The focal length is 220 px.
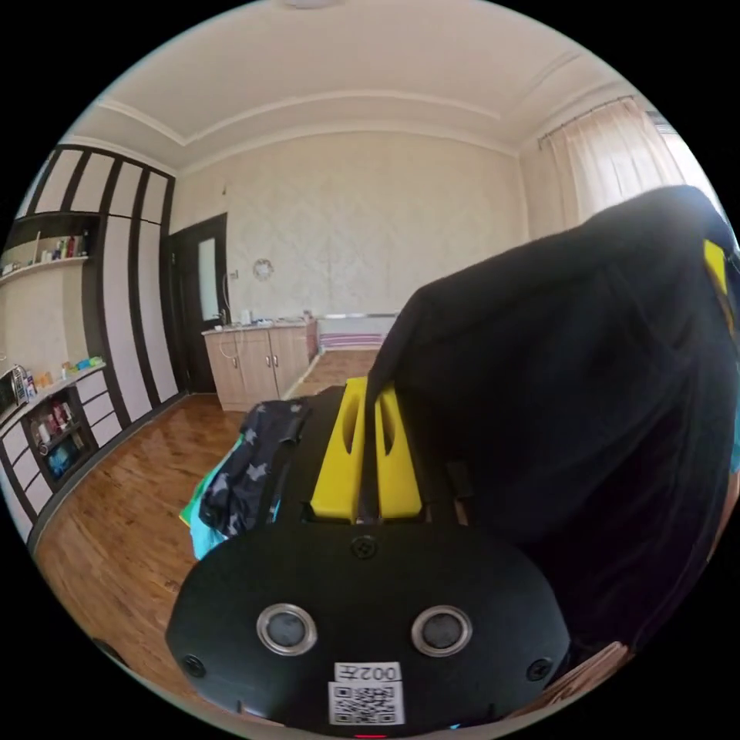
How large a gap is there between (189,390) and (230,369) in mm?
1525

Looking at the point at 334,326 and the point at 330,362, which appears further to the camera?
the point at 334,326

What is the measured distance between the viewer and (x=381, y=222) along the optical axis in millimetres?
2357

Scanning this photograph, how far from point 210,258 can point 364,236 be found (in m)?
2.330

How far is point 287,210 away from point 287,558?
10.873 feet

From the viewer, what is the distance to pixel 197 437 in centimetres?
204.5

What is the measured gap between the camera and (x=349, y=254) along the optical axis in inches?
98.96

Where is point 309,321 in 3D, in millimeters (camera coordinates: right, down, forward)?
(-779, -665, 2561)

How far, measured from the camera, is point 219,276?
251.6cm

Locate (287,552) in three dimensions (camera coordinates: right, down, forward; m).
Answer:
(-0.022, 0.046, 0.043)

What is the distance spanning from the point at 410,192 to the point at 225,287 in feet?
9.381

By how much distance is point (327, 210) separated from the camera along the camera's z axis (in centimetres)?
227.2

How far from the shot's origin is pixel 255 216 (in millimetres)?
2237

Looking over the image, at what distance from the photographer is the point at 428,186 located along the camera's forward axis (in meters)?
2.136

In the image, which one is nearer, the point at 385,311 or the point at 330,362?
the point at 330,362

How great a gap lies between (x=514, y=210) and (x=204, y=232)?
15.099 feet

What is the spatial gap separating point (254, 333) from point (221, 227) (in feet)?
6.134

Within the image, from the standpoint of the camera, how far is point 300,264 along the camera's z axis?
2.518 metres

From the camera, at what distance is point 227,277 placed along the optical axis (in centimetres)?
252.0

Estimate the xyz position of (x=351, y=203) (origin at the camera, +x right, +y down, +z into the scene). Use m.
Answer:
(-0.276, -2.188, 2.242)
